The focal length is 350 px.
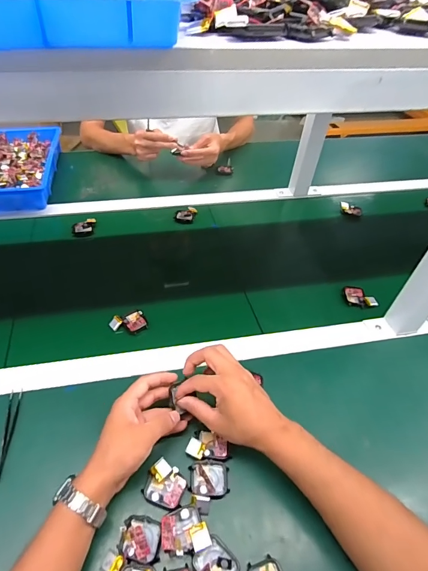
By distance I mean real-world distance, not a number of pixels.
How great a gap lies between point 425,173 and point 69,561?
4.221ft

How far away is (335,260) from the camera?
805 mm

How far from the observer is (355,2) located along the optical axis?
13.97 inches

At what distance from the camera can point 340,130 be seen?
246.3 centimetres

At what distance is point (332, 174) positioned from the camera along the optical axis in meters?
1.36

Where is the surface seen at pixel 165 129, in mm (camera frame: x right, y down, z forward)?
(-154, -494, 1059)

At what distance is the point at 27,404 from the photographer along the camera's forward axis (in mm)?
468

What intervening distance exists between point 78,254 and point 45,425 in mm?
351

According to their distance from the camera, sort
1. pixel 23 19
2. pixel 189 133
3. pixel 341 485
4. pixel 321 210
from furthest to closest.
pixel 189 133 > pixel 321 210 > pixel 341 485 > pixel 23 19

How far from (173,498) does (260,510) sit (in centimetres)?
10.3

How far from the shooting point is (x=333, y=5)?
1.108 feet

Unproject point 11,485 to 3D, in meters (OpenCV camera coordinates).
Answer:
(-0.242, 0.236, 0.413)

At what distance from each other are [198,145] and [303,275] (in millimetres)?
418

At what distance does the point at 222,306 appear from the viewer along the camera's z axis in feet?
2.08

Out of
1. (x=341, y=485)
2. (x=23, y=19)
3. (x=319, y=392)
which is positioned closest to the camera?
(x=23, y=19)

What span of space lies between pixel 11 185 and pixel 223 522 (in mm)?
807

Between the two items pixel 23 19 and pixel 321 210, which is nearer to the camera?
pixel 23 19

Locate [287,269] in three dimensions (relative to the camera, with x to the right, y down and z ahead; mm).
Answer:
(167, -39, 817)

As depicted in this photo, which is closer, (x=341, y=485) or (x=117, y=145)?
(x=341, y=485)

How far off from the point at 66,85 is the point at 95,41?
0.196 ft

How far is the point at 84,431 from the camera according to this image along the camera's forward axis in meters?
0.47

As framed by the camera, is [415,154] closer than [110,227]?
No

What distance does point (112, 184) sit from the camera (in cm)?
87.4
